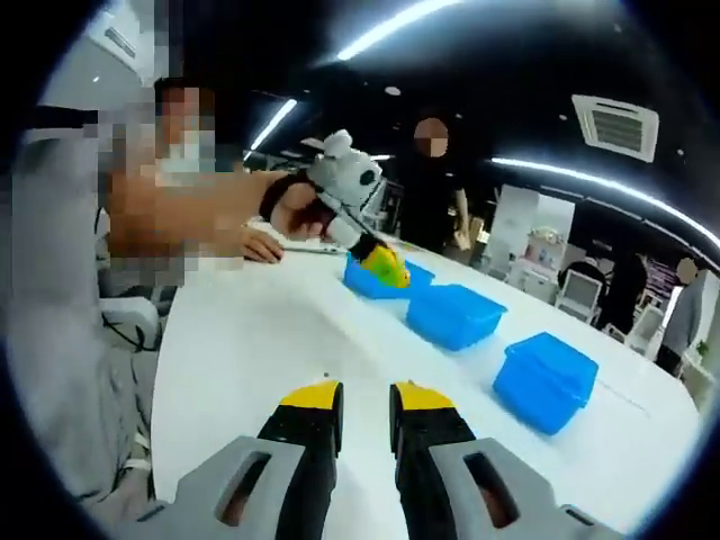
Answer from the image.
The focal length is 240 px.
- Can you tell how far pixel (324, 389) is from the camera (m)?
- 0.097 m.
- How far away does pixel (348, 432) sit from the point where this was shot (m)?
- 0.148 m.
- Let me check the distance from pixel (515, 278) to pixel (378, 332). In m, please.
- 3.701 m.
